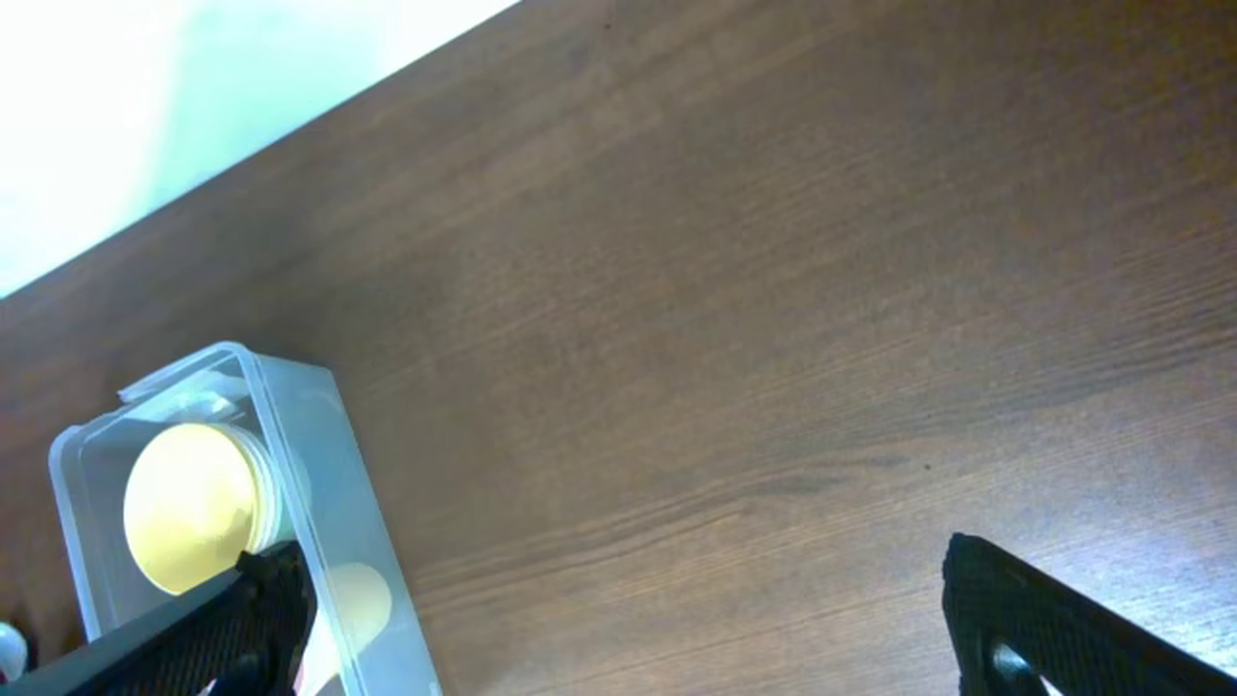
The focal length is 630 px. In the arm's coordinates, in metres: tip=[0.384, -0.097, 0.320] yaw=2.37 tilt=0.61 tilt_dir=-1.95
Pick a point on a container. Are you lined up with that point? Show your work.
Container: at (341, 524)
Where the gripper would land if it went straight down: (744, 460)
Gap right in the picture ≈ -0.270 m
Gap up in the picture ≈ -0.046 m
Picture right, in the arm's axes = (cos(yaw), sin(yaw)) = (cos(2.37), sin(2.37)) = (-0.717, 0.697)
Picture up, in the arm's axes = (-sin(yaw), cos(yaw)) = (-0.697, -0.717)
Move = gap right × picture right + gap up × picture up = -0.270 × (-0.717, 0.697) + (-0.046) × (-0.697, -0.717) = (0.226, -0.155) m
New position = tip + move = (0.384, -0.097) + (0.226, -0.155) = (0.610, -0.252) m
Length of the move = √(0.226² + (-0.155)²) = 0.274 m
Lined up (within 0.02 m)? 0.274 ≥ 0.02, so no
